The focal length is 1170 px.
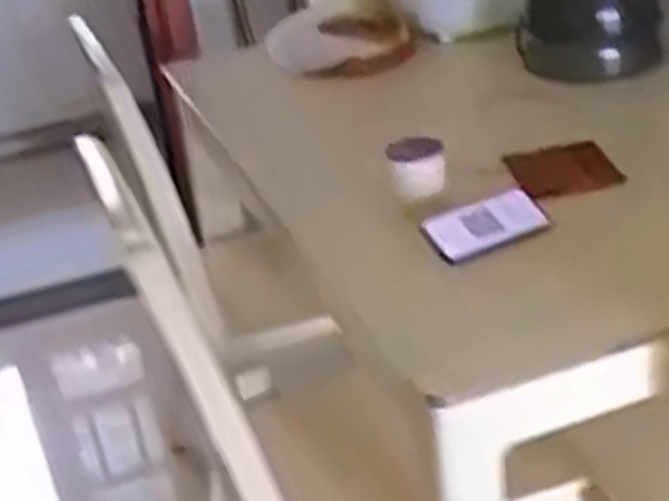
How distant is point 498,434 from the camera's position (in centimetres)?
126.3

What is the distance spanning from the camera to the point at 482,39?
6.826ft

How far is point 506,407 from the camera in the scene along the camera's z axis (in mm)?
1230

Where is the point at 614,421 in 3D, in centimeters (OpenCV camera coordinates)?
(35.1, 21.4, 143.5)

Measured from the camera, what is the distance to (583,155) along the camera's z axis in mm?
1658

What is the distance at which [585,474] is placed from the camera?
149.0cm

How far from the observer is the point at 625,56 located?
195.9 cm

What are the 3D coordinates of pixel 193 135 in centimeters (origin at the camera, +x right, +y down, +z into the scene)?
(-26.6, -21.8, 229.1)

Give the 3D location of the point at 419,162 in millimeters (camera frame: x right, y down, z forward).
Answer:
(113, -116, 1552)

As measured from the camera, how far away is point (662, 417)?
55.31 inches

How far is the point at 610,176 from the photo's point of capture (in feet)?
5.409

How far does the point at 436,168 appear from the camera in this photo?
5.079ft
